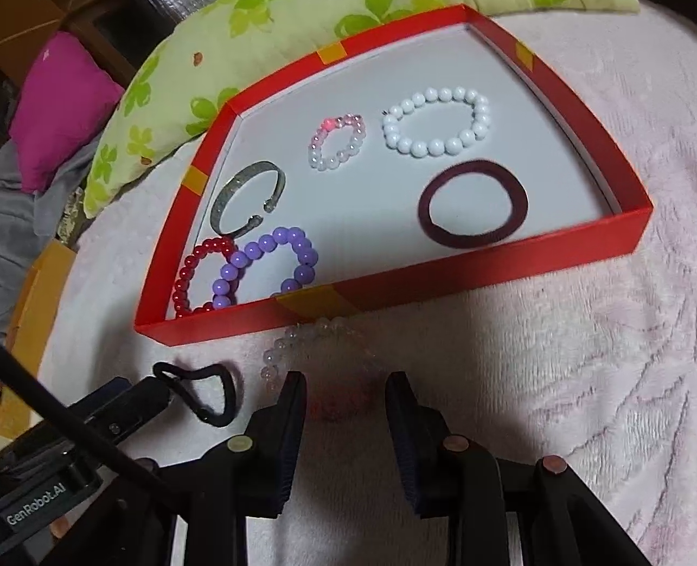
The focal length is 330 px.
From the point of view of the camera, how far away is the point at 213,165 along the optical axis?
27.2 cm

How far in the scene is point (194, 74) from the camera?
12.45 inches

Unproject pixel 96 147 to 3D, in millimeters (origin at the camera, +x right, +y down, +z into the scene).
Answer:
(-562, -312, 543)

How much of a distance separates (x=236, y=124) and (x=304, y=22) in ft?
0.442

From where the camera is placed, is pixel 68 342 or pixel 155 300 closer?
pixel 155 300

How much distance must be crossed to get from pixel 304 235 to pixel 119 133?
447 millimetres

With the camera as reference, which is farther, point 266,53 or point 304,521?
point 266,53

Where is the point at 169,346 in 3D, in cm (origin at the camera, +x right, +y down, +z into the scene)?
(-11.5, 4.0, 19.0)

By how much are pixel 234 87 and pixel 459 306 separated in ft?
1.154

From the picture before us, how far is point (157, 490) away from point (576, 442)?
0.123m

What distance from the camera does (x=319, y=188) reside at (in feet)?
0.632

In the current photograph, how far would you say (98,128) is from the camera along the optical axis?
573 mm

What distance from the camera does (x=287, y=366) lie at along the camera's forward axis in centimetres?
14.6

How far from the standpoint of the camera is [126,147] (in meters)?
0.383

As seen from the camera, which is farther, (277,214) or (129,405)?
(277,214)

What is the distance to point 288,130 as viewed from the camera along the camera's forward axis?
247 mm

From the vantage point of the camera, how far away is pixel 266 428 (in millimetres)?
88
